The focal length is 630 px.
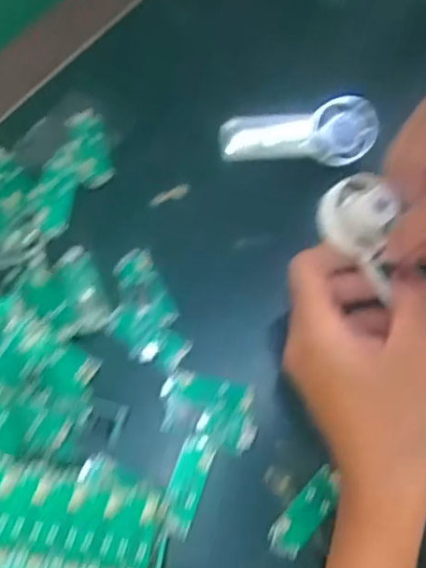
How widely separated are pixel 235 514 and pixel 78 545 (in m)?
0.09

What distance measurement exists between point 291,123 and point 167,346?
0.16 meters

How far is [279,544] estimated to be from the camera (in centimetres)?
33.3

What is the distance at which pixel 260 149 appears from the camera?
398 mm

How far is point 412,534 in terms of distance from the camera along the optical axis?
0.936 feet

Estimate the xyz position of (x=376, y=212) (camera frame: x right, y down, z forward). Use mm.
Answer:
(79, -34, 300)

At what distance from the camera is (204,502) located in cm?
34.5

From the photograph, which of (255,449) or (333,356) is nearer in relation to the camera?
(333,356)

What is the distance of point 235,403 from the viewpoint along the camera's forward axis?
358mm

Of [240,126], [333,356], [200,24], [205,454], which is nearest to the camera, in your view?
[333,356]

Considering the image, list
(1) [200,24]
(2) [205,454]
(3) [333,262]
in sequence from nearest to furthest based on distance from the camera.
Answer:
1. (3) [333,262]
2. (2) [205,454]
3. (1) [200,24]

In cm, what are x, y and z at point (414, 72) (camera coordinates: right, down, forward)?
(18.0, -18.9, 56.1)

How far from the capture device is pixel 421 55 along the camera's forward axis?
0.55m

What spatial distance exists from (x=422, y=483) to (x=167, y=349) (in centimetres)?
16.3

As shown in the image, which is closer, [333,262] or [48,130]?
[333,262]

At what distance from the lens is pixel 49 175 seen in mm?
406

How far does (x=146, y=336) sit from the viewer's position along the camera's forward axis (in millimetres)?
371

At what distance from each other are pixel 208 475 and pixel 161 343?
0.267ft

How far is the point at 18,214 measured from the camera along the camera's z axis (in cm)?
39.4

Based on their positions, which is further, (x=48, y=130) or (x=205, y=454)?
(x=48, y=130)

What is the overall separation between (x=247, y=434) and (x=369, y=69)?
1.122 feet

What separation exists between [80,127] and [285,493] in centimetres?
26.4

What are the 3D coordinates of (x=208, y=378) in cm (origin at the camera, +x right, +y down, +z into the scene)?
(-0.2, 5.5, 36.1)
